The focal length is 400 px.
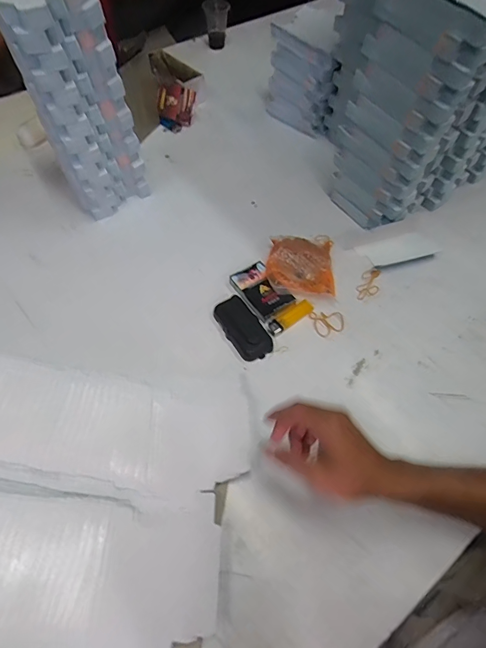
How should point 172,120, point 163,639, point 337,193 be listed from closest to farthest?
point 163,639 → point 337,193 → point 172,120

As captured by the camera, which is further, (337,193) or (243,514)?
(337,193)

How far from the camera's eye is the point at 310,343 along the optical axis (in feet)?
1.95

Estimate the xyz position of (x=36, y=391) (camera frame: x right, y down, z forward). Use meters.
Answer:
(-0.268, 0.087, 0.518)

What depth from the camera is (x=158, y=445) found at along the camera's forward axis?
493 millimetres

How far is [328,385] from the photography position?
561 millimetres

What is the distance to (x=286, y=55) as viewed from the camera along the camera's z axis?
0.78 meters

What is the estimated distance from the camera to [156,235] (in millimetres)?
698

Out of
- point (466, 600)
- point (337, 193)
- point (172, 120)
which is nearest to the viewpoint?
point (466, 600)

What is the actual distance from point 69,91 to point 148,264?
0.26 meters

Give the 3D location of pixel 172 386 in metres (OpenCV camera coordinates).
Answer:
(-0.095, 0.084, 0.538)

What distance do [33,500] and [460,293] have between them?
67.6 cm

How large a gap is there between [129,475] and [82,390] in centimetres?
12.8

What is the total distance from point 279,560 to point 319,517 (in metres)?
0.06

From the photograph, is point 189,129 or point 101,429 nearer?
point 101,429

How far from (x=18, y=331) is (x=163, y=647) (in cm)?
42.8

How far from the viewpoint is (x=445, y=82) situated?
0.47 metres

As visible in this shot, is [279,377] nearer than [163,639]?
No

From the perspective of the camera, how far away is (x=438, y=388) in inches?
21.91

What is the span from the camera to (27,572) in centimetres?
42.6

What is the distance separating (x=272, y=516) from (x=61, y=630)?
242mm

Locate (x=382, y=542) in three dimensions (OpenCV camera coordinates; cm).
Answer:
(15.8, 24.8, 45.5)

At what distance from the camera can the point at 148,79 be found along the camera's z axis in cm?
78.5
